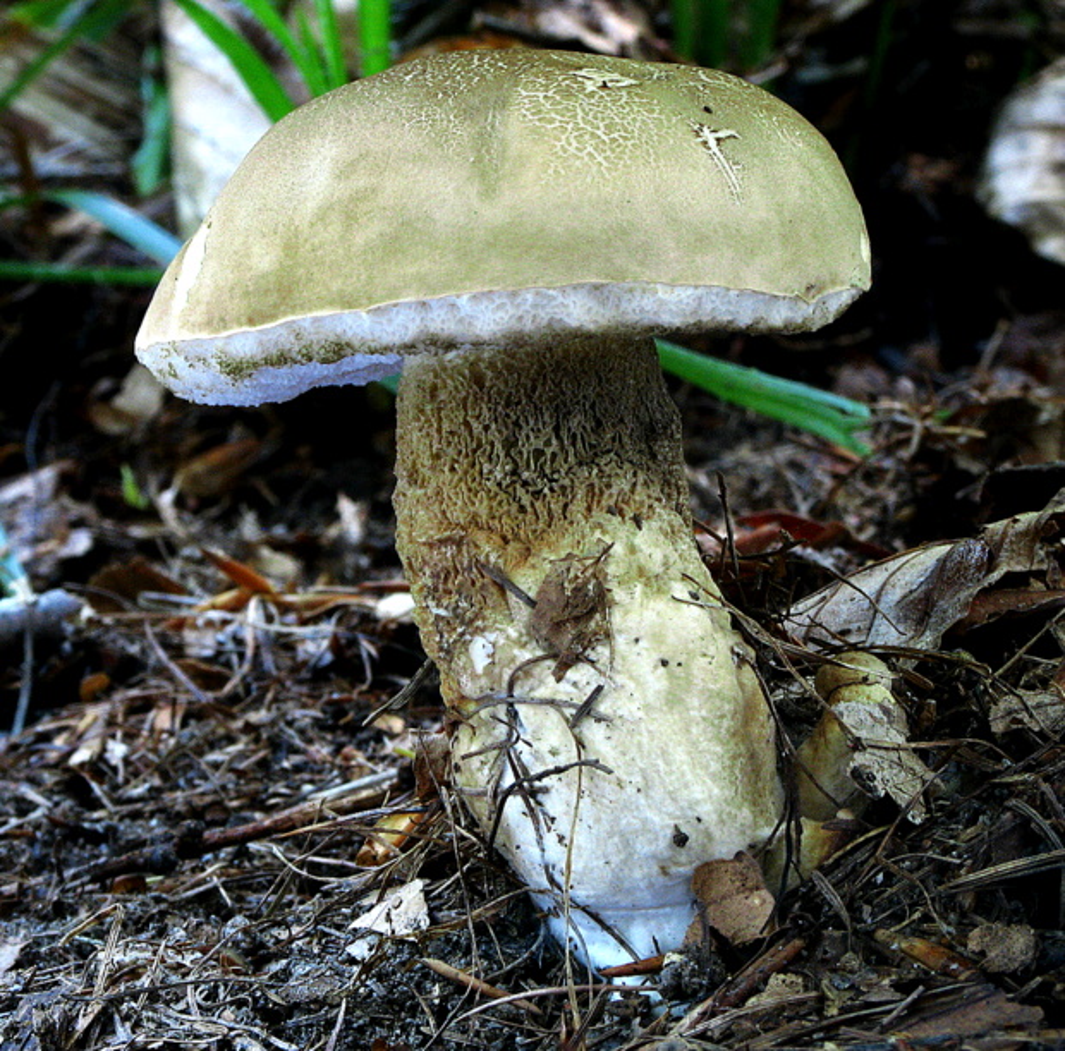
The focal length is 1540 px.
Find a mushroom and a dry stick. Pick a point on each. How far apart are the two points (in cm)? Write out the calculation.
Mushroom: pixel (543, 421), depth: about 22.0 cm
Dry stick: pixel (241, 833), depth: about 26.0 cm
Difference in the image plane: about 8.4 cm
Depth difference = 26.0 - 22.0 = 4.0 cm
Total distance = sqrt(difference in the image plane^2 + depth difference^2) = sqrt(8.4^2 + 4.0^2) = 9.3 cm
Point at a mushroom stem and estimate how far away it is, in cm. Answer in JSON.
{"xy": [581, 636], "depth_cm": 21.7}
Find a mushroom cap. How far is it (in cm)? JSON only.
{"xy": [504, 224], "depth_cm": 18.6}
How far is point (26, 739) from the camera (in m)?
0.310
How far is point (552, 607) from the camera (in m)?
0.217
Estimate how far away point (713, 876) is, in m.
0.215
